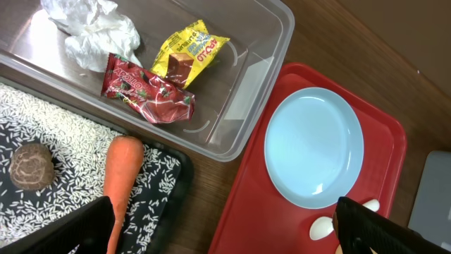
To crop the tissue out of this picture while leaving the yellow wrapper at column 192, row 46 in, which edge, left or right, should the crop come from? left
If the yellow wrapper at column 192, row 46 is tapped gently on its right side as the camera sees it, so it shifts a bit, are the tissue and the yellow wrapper at column 192, row 46 further apart or closer together afterwards? closer together
Would the light blue bowl at column 313, row 138 get closer to the centre if the camera's view shifted right? yes
